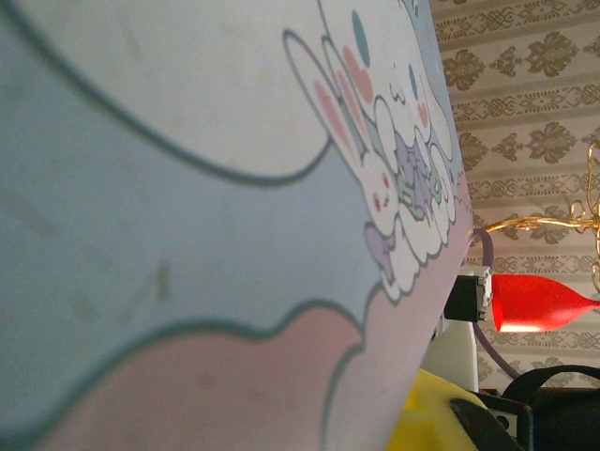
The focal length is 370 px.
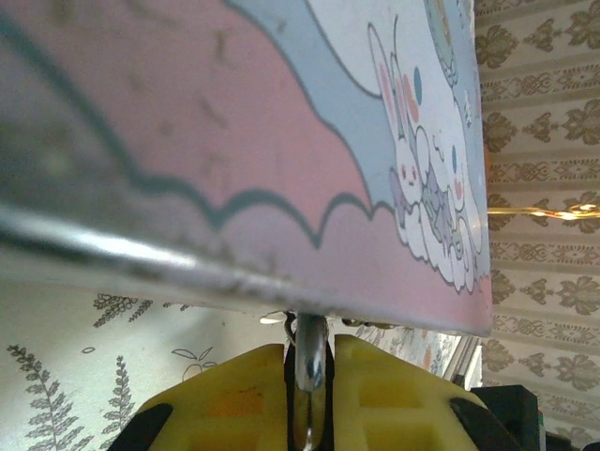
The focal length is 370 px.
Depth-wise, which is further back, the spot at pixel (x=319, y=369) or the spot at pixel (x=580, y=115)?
the spot at pixel (x=580, y=115)
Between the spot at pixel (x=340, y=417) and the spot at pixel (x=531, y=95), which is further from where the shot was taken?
the spot at pixel (x=531, y=95)
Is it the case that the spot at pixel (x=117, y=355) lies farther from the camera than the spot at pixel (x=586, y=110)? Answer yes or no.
no
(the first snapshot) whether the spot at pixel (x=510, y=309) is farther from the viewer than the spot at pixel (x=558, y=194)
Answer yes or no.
no
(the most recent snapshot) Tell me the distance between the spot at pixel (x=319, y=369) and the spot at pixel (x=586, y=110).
689 mm
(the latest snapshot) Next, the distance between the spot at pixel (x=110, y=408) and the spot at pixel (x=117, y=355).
16 mm
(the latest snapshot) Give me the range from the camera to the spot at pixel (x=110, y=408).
107 mm
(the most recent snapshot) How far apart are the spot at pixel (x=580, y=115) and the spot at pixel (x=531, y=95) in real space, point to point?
76 mm
